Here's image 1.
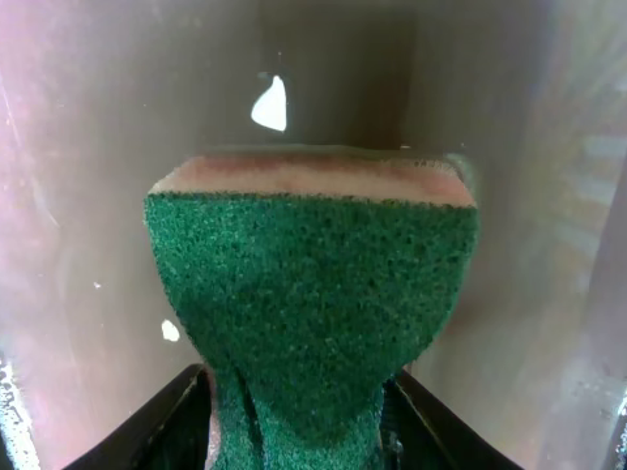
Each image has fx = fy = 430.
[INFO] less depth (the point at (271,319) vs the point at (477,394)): point at (271,319)
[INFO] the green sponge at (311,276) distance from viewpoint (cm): 7.4
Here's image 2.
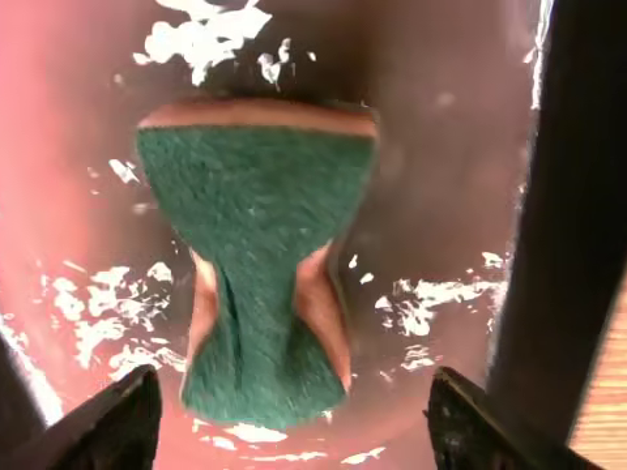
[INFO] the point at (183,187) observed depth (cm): 9.3
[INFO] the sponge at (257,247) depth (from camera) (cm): 9.8
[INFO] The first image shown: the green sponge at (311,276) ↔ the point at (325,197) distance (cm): 1.4
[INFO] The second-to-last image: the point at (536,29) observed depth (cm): 7.8
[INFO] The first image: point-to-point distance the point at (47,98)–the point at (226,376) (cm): 6.8
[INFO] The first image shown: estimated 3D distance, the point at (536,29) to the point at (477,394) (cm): 8.5
